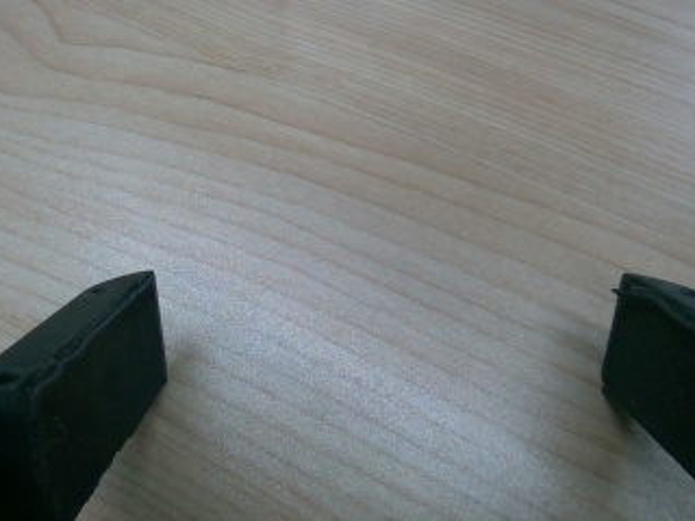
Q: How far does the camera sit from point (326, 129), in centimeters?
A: 13.3 cm.
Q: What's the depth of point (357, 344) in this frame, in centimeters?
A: 10.7 cm.
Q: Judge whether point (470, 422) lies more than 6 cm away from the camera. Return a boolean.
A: True
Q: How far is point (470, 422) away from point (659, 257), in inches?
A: 2.5 in.
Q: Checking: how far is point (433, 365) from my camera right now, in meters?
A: 0.105 m.
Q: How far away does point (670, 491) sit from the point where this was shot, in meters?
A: 0.094 m.
